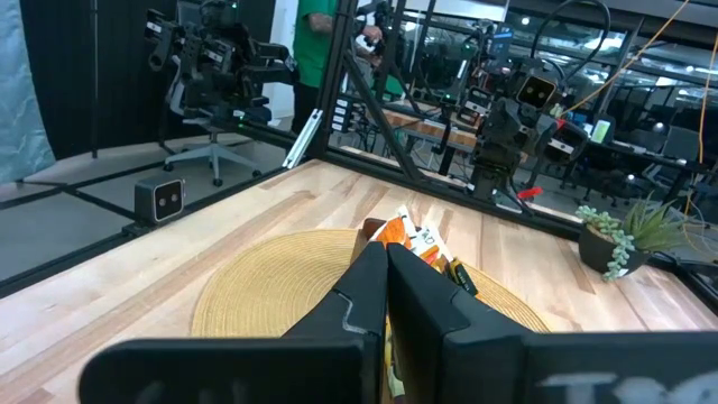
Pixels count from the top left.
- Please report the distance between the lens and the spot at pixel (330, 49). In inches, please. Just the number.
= 29.3
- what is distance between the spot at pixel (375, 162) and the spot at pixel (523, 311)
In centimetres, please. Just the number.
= 49.0
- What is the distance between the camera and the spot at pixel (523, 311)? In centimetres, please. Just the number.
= 42.5
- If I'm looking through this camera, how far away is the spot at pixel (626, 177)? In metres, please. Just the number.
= 3.491
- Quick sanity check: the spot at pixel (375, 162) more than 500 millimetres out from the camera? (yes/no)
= Yes
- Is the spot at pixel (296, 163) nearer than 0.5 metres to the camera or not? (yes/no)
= No
